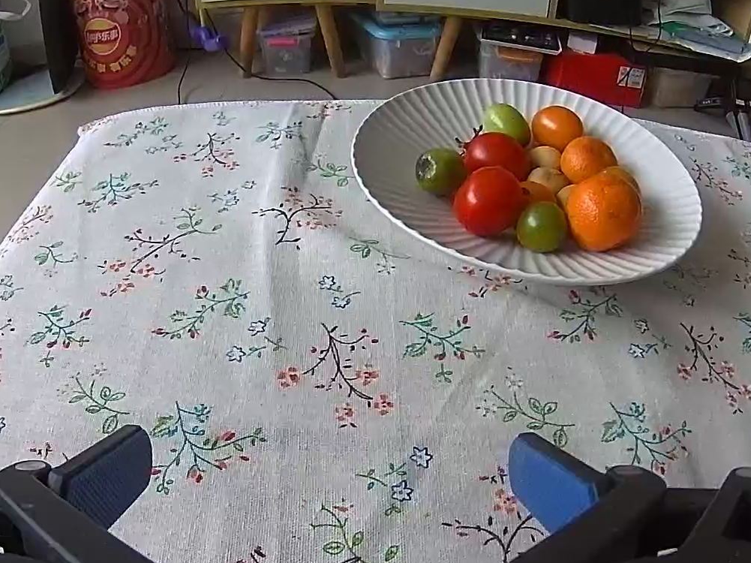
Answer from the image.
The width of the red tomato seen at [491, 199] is 33 millimetres.
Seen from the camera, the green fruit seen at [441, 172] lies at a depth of 300 millimetres.
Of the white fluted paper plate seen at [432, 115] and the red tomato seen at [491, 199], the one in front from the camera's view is the red tomato.
